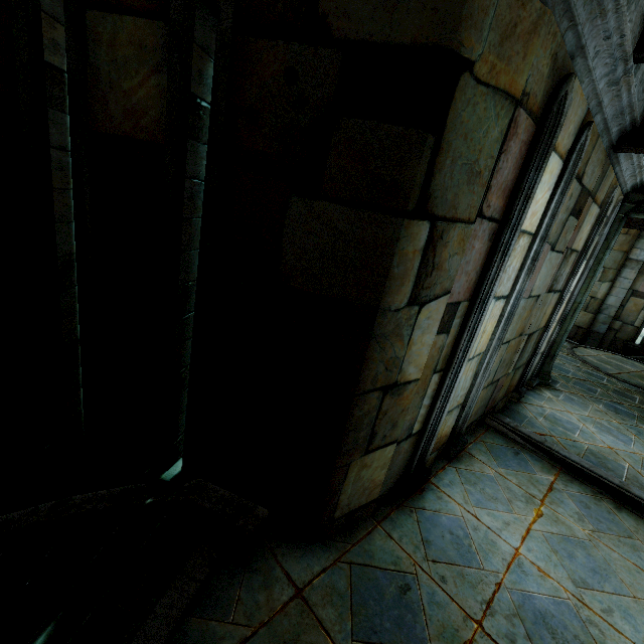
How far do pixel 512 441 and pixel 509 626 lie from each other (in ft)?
8.94

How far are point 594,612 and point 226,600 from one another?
292 cm

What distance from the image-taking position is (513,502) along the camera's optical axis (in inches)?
140

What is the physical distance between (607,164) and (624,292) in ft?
38.5

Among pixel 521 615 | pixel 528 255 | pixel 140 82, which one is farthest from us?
pixel 528 255

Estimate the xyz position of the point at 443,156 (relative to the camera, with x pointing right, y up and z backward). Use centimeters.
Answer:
(66, 90, -174)

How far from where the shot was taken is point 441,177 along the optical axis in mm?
1798

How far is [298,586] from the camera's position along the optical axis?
7.66 ft

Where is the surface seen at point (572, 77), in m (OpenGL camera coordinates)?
(1.69, 1.65, -2.18)

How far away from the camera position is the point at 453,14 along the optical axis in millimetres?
1475

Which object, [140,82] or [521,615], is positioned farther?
[521,615]

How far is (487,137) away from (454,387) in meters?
2.13

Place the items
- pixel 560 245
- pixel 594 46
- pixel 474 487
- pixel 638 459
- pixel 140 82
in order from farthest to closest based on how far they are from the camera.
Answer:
pixel 638 459
pixel 560 245
pixel 474 487
pixel 594 46
pixel 140 82

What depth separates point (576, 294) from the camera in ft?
20.0

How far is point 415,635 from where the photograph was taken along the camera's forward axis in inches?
86.8

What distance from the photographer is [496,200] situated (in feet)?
7.31

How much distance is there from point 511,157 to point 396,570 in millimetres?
3188

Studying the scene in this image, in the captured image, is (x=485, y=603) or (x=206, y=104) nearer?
(x=206, y=104)

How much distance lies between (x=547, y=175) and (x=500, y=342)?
1.75 meters

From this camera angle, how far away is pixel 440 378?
9.39ft

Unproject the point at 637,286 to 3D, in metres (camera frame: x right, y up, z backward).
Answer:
(11.98, 1.36, -12.23)

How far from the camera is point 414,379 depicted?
8.18 feet

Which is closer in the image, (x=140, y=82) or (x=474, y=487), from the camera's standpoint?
(x=140, y=82)
